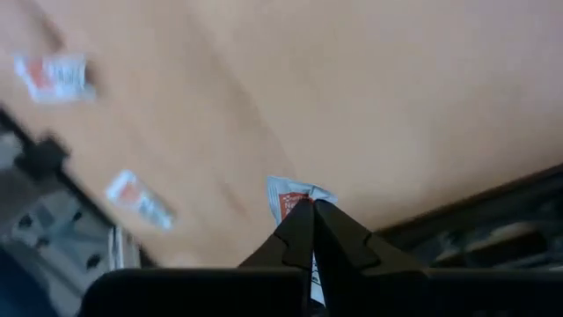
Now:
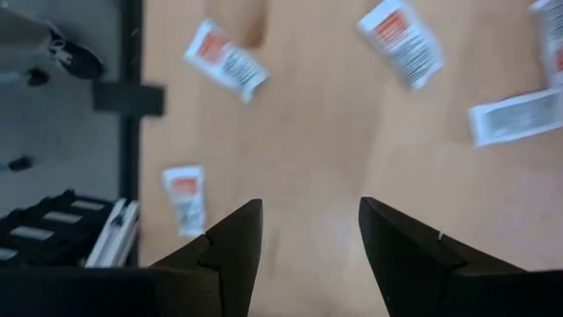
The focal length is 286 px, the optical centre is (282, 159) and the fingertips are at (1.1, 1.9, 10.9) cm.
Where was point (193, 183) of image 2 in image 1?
[131, 186]
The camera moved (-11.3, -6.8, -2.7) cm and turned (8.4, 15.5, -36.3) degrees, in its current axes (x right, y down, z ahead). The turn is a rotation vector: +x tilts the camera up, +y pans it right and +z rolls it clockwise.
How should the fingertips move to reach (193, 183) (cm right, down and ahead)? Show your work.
Same point in image 1: (131, 186)
Lens distortion: small
Corrected for the turn = (131, 186) rotated by (-8.4, -15.5, 36.3) degrees = (21, 93)
Disparity in x = 21 - 193 = -172 px
Pixels from centre = 21 - 282 = -261 px
Depth = (focal length × move right - pixels from centre × move ahead) / disparity = (286 × (-11.3) - (-261) × (-2.7)) / (-172) = (-3231.8 - 704.7) / (-172) = -3936.5 / (-172) = 22.9 cm
Right of the camera = (x - centre x) × depth / focal length = (193 - 282) × 22.9 / 286 = -7.1 cm
Down from the camera = (y - centre y) × depth / focal length = (183 - 159) × 22.9 / 286 = 1.9 cm
From the fingertips = (right, down, depth) - fingertips = (-7.1, 1.9, 22.9) - (1.1, 1.9, 10.9) = (-8.2, 0.0, 12.0) cm
Between the fingers? no
